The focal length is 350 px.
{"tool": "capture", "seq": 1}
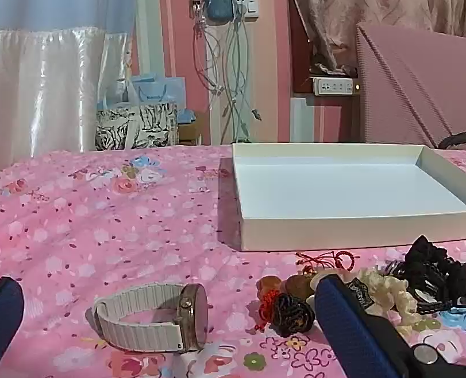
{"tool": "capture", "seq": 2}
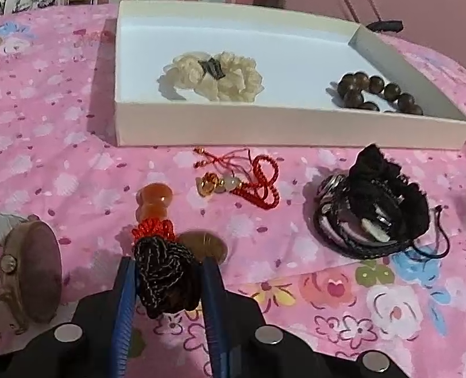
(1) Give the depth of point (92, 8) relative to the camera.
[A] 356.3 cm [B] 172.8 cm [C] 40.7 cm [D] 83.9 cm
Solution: [C]
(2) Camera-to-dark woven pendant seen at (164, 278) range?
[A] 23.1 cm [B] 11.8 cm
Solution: [B]
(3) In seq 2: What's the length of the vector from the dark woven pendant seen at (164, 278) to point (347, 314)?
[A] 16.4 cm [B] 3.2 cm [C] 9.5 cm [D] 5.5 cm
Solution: [C]
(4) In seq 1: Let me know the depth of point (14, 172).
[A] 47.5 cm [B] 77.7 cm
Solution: [A]
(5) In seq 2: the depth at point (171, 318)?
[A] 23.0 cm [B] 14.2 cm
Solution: [B]
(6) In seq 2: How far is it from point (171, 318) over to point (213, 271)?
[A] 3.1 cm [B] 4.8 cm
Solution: [B]
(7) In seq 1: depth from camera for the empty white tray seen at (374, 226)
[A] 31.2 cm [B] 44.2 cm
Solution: [A]
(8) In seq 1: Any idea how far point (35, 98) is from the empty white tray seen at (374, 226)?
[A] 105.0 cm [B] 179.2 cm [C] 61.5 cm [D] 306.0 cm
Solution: [C]
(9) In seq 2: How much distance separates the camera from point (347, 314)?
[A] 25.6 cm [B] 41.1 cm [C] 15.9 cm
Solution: [C]
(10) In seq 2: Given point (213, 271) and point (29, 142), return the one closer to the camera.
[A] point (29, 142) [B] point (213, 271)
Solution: [B]
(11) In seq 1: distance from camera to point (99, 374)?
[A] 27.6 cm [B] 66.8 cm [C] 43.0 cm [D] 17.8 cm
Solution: [D]
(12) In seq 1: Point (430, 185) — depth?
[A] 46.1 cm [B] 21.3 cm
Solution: [A]
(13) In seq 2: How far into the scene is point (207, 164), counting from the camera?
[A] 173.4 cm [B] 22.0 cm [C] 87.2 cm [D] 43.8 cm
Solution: [B]
